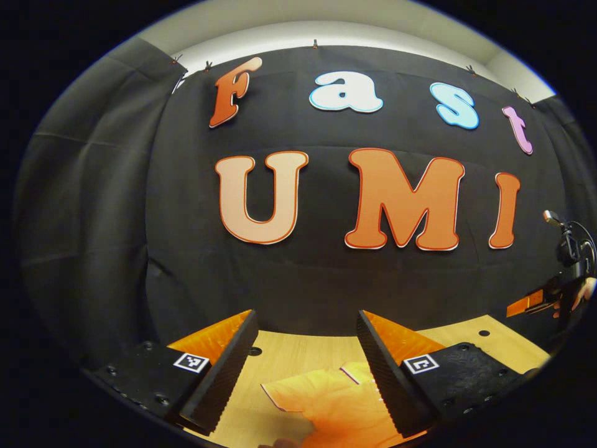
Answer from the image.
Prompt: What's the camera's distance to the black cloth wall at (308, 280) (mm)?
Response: That's 590 mm.

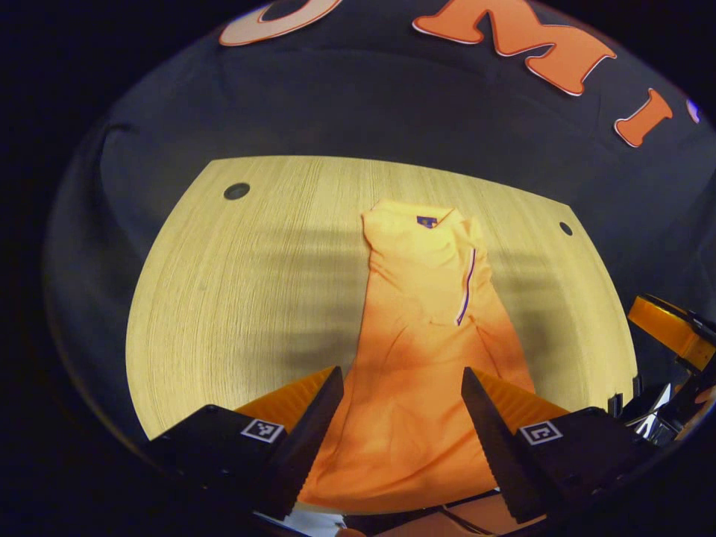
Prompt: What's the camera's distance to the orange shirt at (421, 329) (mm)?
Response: That's 282 mm.

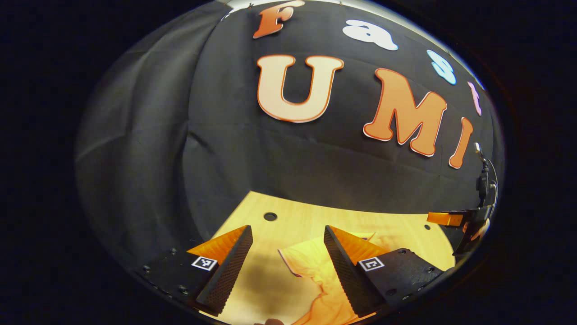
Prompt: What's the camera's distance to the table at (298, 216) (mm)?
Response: That's 557 mm.

